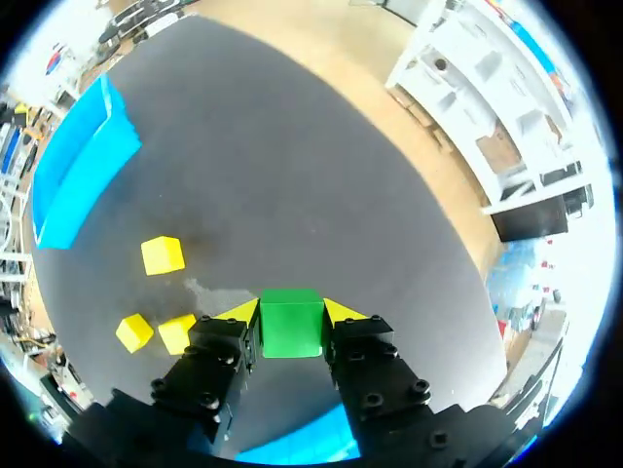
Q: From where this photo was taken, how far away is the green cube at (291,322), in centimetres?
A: 9.5 centimetres
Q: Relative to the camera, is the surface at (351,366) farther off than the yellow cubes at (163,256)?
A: no
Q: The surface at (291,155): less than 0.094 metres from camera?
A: no
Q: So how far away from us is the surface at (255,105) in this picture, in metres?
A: 0.199 metres
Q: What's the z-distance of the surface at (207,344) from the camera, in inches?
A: 2.6 inches
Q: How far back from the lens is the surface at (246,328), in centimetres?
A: 7.8 centimetres
